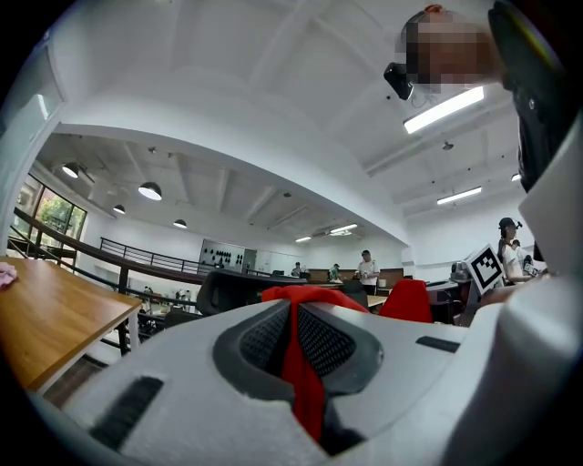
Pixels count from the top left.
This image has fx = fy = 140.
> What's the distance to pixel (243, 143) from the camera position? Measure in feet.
4.6 feet
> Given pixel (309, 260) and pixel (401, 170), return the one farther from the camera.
Pixel (309, 260)
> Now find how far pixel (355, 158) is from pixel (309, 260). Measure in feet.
21.4 feet
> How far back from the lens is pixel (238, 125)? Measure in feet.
4.6 feet
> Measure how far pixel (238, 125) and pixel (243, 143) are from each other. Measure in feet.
1.1 feet
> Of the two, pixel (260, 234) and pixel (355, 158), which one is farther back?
Pixel (260, 234)
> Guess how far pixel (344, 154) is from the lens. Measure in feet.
8.5 feet
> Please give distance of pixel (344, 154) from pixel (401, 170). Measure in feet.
5.7 feet
